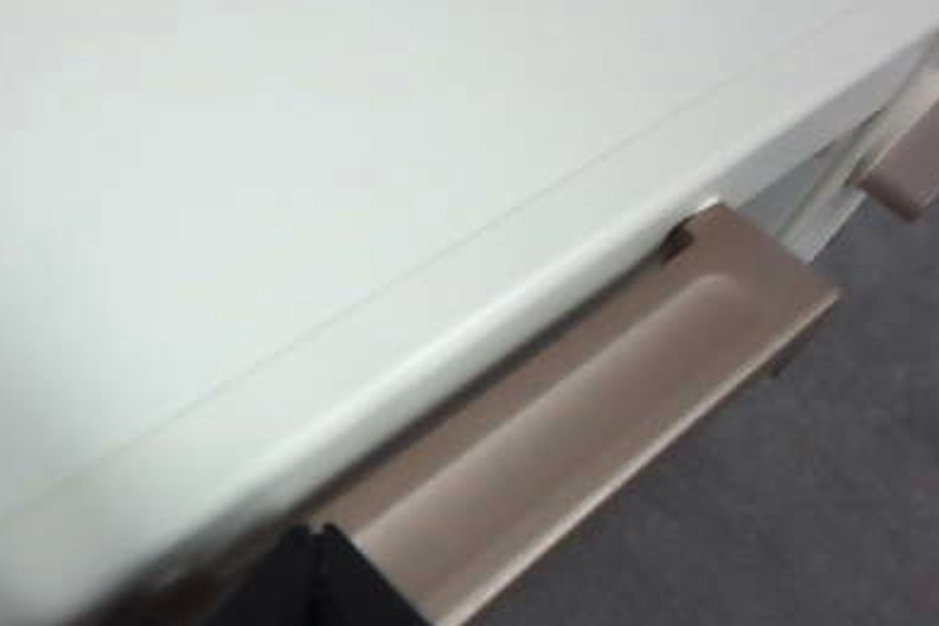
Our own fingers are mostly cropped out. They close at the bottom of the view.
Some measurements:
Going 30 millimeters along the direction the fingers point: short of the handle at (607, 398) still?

yes

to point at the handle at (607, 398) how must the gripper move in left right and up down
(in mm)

44 millimeters to the right, 5 millimeters up

